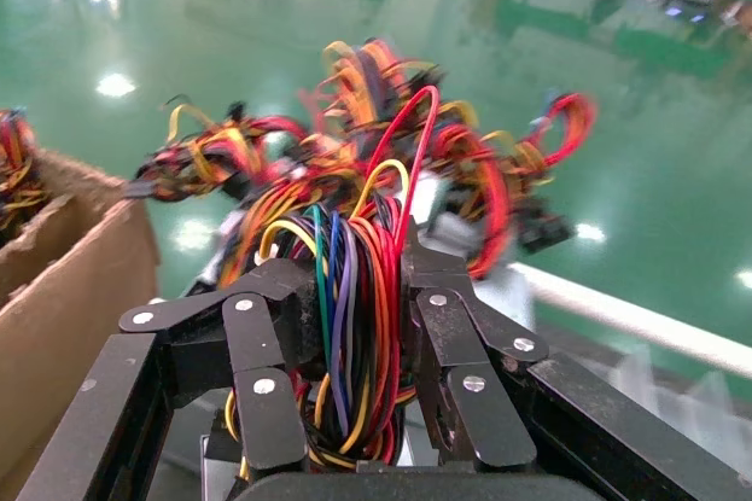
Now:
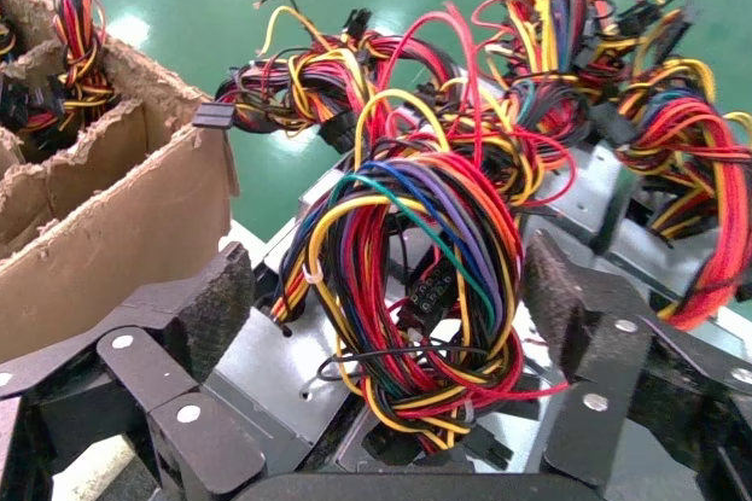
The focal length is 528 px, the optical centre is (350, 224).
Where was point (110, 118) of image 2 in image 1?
[48, 212]
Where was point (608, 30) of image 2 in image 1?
[405, 92]
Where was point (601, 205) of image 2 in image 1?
[429, 205]
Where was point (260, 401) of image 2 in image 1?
hidden
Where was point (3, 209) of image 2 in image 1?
out of view
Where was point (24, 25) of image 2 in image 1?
out of view
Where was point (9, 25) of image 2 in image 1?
out of view
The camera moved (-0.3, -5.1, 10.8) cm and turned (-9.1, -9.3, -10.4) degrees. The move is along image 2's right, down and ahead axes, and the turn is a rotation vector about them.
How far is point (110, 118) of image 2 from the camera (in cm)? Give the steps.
Same point in image 1: (48, 212)
Lens distortion: small
With the camera's turn undone = (48, 212) rotated by (9.1, 9.3, 10.4) degrees = (161, 87)
Shift in x = 161 - 110 = 51 px
Pixels from centre = 161 - 350 = -189 px
Depth = (focal length · move right - pixels from centre · move ahead) / shift = (528 · (-0.3) - (-189) · 10.8) / 51 = (-158.4 - (-2041.2)) / 51 = 1882.8 / 51 = 36.9 cm
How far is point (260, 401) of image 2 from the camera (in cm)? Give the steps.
Same point in image 1: hidden, so can't triangulate
Depth by eye ≈ 24.3 cm
